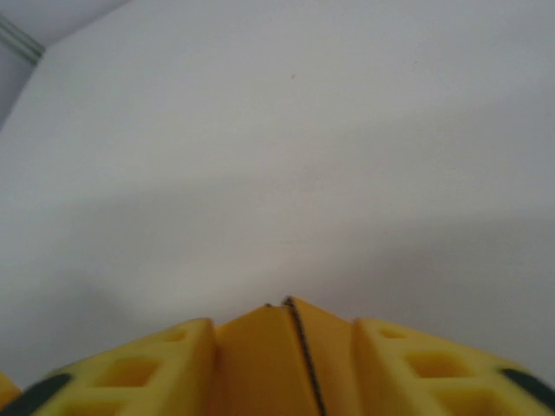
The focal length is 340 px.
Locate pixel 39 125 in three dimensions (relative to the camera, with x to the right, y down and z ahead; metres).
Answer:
(-0.378, -0.130, 0.528)

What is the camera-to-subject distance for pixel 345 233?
0.206 meters

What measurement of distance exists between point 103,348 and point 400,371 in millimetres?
259

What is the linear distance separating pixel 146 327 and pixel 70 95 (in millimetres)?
444

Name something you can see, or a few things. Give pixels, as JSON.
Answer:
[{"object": "box", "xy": [260, 364]}]

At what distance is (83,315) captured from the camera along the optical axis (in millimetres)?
283

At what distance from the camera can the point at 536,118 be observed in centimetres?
18.3

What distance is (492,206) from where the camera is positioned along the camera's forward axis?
174 mm

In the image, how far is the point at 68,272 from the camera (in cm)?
31.8

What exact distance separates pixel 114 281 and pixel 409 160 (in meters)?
0.248

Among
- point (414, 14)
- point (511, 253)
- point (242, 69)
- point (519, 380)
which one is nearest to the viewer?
point (519, 380)

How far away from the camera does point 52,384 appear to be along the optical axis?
62 millimetres

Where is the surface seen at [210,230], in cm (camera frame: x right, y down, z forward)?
(-5.3, 1.7, 25.8)

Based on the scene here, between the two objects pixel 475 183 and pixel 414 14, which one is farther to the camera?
pixel 414 14

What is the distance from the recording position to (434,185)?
0.633 feet

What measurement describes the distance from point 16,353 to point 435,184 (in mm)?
371

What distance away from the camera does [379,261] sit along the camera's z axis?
0.189 meters

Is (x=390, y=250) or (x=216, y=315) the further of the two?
(x=216, y=315)
